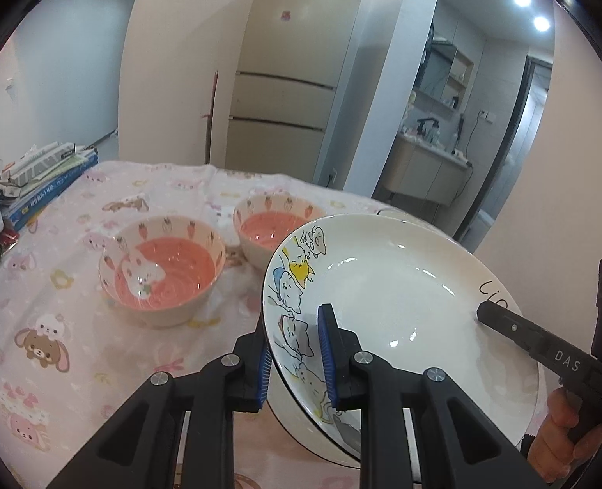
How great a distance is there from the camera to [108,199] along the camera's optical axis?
0.317 meters

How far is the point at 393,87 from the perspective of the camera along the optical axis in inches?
44.20

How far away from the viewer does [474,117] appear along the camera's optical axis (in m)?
1.542

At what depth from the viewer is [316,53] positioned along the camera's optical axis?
0.907 meters

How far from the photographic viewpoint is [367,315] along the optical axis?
15.4 cm

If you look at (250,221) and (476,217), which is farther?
(476,217)

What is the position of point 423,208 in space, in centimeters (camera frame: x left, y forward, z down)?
(-130.5, 229.9, -39.4)

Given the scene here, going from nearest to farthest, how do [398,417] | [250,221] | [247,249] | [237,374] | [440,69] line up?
[398,417]
[237,374]
[247,249]
[250,221]
[440,69]

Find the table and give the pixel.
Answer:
(64,300)

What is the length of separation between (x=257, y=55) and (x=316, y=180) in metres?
1.195

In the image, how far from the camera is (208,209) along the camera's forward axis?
35.2 centimetres

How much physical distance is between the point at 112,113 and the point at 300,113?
3359mm

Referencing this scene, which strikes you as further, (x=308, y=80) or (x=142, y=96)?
(x=142, y=96)

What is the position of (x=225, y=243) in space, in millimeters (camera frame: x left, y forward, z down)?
(99, 306, -1)

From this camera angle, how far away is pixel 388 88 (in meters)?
1.126

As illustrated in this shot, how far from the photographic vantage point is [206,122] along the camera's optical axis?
133.6 cm

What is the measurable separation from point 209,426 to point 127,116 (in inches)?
77.68

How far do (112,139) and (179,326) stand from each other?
3.999 metres
